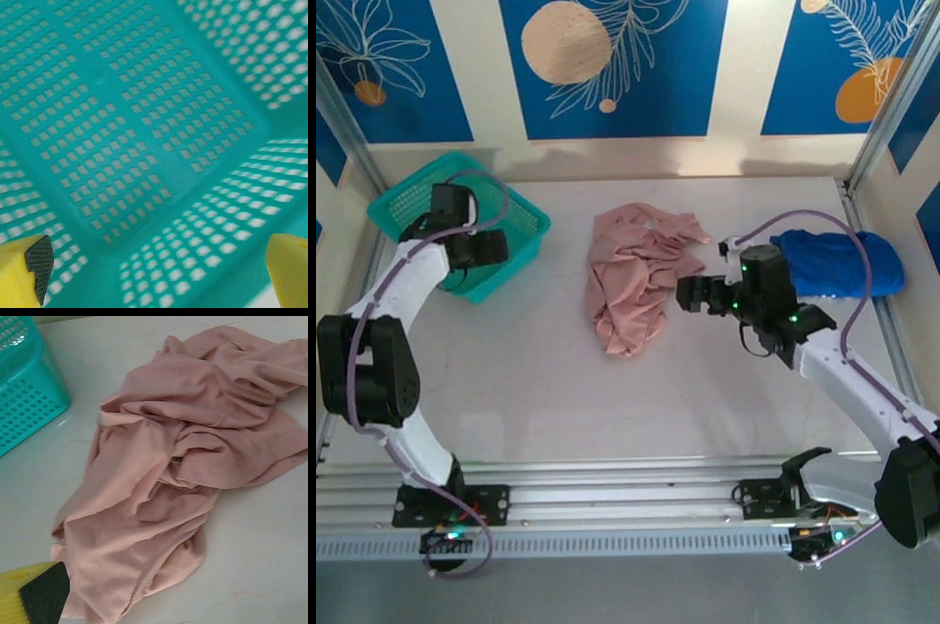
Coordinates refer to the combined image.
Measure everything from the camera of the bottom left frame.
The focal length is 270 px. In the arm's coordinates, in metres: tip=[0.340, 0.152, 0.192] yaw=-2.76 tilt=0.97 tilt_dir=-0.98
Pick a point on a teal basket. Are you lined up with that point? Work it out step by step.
Teal basket: at (9, 389)
Going straight down, the gripper lands at: (255, 602)
Error right in the image ≈ -0.283 m
Error up in the image ≈ 0.250 m
Image right, in the arm's axes = (cos(yaw), sin(yaw)) = (cos(-2.76), sin(-2.76)) = (-0.928, -0.372)
Image up, in the arm's axes = (-sin(yaw), cos(yaw)) = (0.372, -0.928)
Move = error right × image right + error up × image up = -0.283 × (-0.928, -0.372) + 0.250 × (0.372, -0.928) = (0.356, -0.127) m
New position = tip + move = (0.340, 0.152) + (0.356, -0.127) = (0.696, 0.025) m
Length of the move = √(0.356² + (-0.127)²) = 0.378 m
Lined up (within 0.02 m)? 0.378 ≥ 0.02, so no
